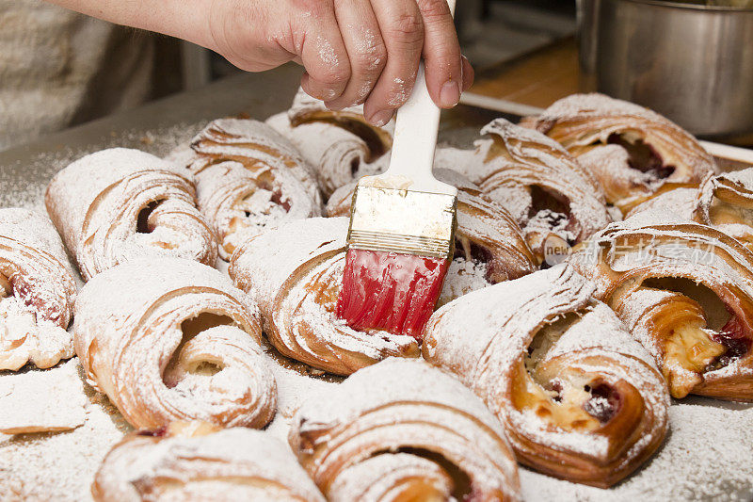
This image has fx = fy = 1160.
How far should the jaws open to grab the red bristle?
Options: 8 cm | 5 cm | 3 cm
5 cm
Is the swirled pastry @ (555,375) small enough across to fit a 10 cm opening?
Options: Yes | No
Yes
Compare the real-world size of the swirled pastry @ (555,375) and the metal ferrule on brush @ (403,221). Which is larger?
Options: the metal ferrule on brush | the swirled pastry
the swirled pastry
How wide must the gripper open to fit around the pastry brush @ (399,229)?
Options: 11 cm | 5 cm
5 cm
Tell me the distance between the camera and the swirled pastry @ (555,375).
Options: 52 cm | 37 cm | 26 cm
52 cm
